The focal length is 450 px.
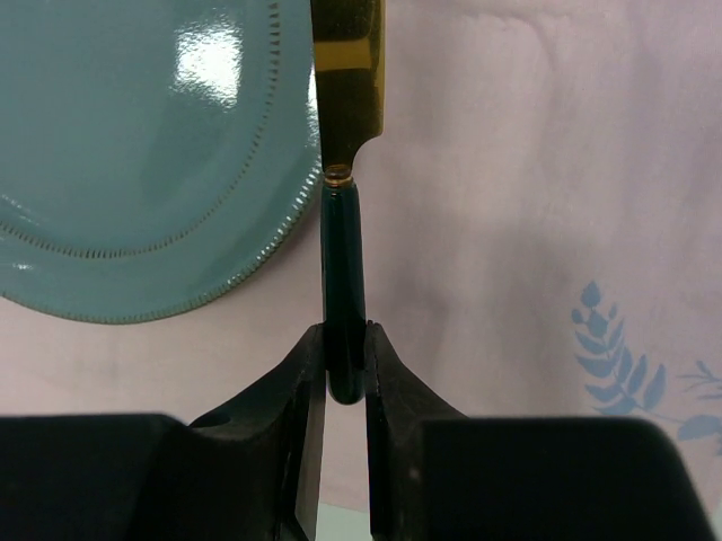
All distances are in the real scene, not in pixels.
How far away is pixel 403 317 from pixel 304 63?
9.7cm

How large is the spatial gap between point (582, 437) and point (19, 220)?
8.62 inches

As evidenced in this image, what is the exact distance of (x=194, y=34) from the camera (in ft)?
0.48

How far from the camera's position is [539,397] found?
0.586 ft

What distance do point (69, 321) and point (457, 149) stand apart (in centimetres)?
18.6

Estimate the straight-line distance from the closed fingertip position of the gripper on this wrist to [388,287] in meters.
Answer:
0.03

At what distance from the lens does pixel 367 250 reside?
6.61 inches

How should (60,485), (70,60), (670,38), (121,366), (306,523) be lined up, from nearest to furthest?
(60,485)
(306,523)
(670,38)
(70,60)
(121,366)

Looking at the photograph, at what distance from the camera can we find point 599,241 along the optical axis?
15.4cm

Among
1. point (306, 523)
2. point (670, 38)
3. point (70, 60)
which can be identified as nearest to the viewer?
point (306, 523)

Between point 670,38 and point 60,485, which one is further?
point 670,38

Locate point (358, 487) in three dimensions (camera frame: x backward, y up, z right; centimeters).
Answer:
(-21.0, -10.1, -0.2)

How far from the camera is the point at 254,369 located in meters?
0.20

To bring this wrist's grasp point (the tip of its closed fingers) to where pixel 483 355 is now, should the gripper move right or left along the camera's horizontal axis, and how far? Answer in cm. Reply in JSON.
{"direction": "right", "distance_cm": 5.3}

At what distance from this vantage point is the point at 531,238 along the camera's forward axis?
0.516 feet

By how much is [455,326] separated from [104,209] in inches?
5.72

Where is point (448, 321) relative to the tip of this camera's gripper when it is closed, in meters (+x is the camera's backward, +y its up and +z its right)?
(-0.024, 0.001, 0.038)

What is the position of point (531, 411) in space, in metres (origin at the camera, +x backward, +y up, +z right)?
(-0.181, -0.056, 0.069)

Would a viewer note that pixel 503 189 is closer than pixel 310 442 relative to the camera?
No

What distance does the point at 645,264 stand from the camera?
0.15 metres

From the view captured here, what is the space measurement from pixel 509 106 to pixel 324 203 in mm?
73

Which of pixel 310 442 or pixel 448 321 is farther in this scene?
pixel 448 321

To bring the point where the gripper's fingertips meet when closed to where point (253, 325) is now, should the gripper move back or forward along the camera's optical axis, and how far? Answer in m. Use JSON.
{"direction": "forward", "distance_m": 0.039}

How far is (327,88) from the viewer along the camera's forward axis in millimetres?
98

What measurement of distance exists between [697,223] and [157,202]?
0.19 metres

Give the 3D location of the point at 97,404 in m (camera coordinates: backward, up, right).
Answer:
(-0.218, -0.064, -0.131)

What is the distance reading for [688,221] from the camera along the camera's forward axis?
0.15 m
